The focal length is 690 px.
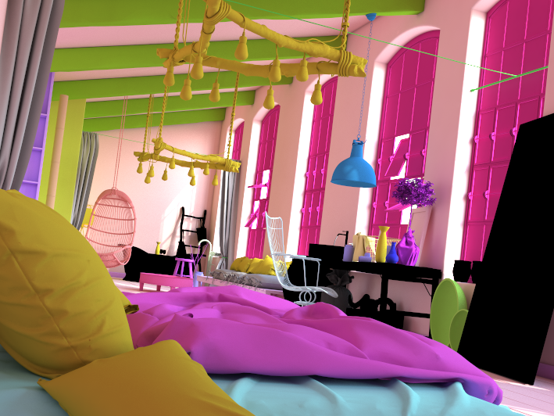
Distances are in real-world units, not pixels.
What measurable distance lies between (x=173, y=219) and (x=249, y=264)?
4.38 metres

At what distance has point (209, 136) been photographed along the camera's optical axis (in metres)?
15.9

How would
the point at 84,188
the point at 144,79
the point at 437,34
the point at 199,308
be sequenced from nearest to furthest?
the point at 199,308
the point at 437,34
the point at 144,79
the point at 84,188

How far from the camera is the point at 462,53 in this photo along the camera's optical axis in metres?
7.51

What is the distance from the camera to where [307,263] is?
28.8ft

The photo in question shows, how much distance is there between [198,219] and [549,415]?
12.4 metres

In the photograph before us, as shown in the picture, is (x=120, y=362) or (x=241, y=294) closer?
(x=120, y=362)

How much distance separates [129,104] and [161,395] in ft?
38.9

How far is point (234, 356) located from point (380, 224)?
6.78 meters

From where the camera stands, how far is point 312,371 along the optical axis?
2.49 m

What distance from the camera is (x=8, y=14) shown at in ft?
16.7

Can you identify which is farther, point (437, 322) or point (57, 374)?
point (437, 322)

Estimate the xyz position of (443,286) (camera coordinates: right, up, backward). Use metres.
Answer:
(1.64, -0.78, -6.87)

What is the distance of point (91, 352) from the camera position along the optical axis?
2066 millimetres

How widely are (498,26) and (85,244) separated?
245 inches

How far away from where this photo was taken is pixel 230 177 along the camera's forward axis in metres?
14.1

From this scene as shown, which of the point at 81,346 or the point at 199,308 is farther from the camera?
the point at 199,308

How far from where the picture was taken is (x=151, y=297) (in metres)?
3.31

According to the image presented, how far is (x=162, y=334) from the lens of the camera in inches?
93.7

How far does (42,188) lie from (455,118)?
23.3 ft

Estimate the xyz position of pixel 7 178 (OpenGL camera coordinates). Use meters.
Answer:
(-1.96, 0.21, -4.98)

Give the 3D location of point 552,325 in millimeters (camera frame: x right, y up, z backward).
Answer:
(2253, -964, -5724)

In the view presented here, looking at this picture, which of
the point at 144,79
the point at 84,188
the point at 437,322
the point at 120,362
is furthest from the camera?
the point at 84,188
